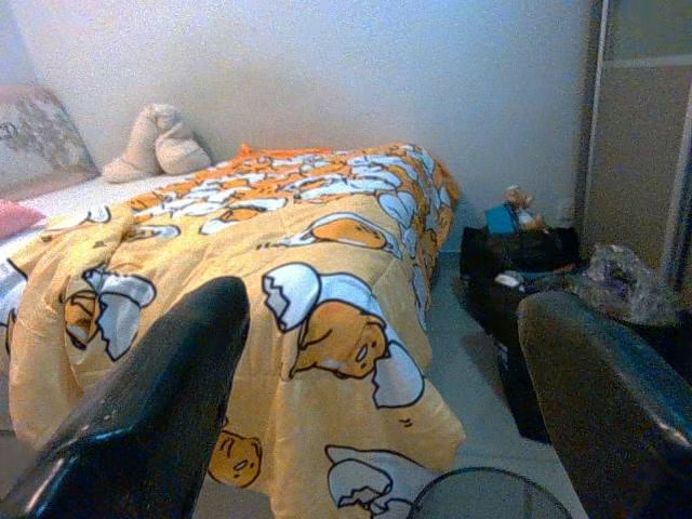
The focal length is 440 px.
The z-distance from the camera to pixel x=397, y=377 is 64.1 cm.
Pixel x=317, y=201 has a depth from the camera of 97.0 cm.
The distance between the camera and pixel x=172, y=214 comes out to 103.5 cm.
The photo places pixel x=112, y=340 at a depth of 70.9 cm.
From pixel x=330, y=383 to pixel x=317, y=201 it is 44.7 cm.
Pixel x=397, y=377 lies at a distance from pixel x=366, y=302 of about 11.9 cm.
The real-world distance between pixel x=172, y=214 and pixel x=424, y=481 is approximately 78.1 cm.
